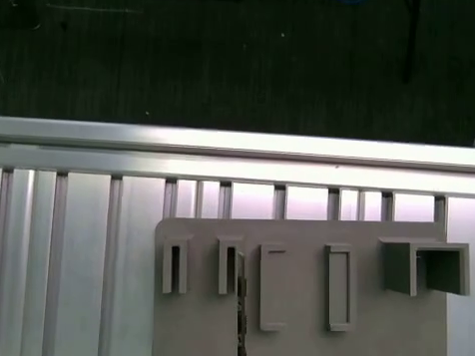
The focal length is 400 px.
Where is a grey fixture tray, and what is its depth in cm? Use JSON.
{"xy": [347, 297], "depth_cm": 26.8}
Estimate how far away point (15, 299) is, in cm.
27.9
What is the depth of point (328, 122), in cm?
109.5
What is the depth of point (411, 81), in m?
1.111
